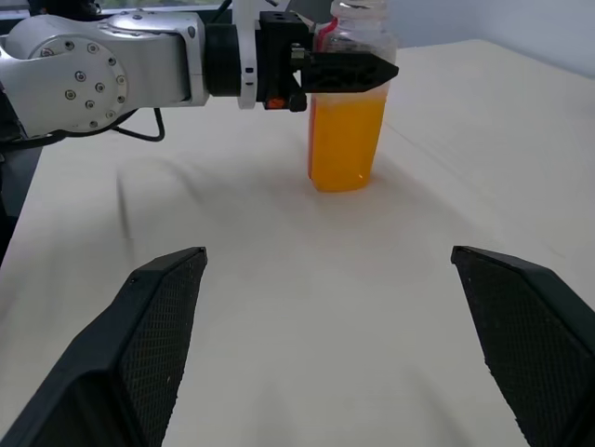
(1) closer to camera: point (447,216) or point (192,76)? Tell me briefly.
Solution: It looks like point (192,76) is nearer.
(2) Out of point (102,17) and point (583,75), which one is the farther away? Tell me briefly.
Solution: I think point (583,75).
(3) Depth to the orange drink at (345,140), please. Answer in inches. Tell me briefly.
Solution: Looks like 12.1 inches.
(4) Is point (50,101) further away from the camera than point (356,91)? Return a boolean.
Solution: False
